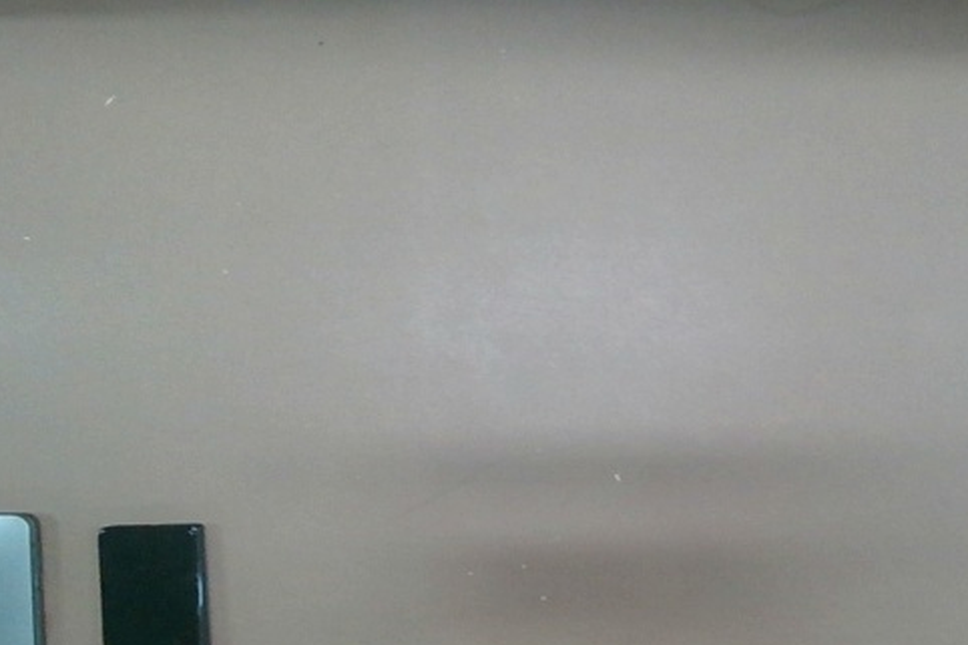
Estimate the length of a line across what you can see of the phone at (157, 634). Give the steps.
Actual size ~ 7.5 cm
Endpoints: (102, 637), (207, 632)
Size in pixels = sqrt((207 - 102)**2 + (637 - 632)**2) = 105 px
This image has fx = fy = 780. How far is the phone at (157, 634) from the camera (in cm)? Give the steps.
Depth = focal length * actual size / size in pixels = 780 * 7.5 / 105 = 55.7 cm
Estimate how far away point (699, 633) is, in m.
0.55
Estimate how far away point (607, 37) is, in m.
0.52
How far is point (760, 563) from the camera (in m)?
0.55
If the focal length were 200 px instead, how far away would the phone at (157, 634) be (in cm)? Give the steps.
Depth = focal length * actual size / size in pixels = 200 * 7.5 / 105 = 14.3 cm
